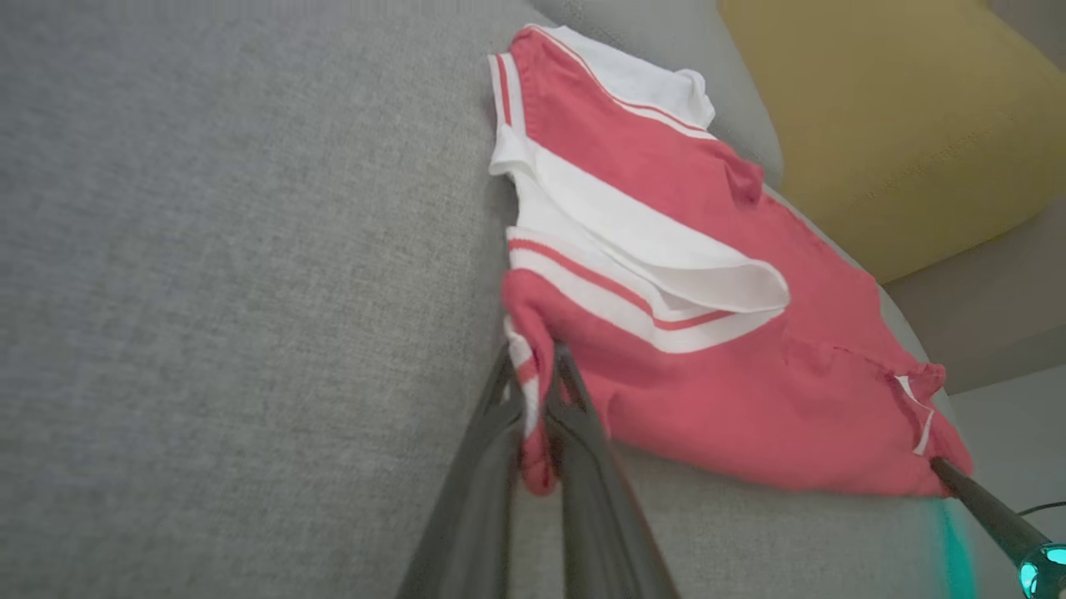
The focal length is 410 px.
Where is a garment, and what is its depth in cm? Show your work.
Position in the image: (749, 371)
Opposite edges: (495, 103), (822, 488)
Apparent size = √((822 - 495)² + (488 - 103)²) = 505 px
Actual size ≈ 22.1 cm
Distance from the camera = focal length · actual size / apparent size = 410 · 22.1 / 505 = 17.9 cm
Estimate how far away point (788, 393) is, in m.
0.19
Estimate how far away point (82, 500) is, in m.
0.07
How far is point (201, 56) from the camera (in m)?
0.11
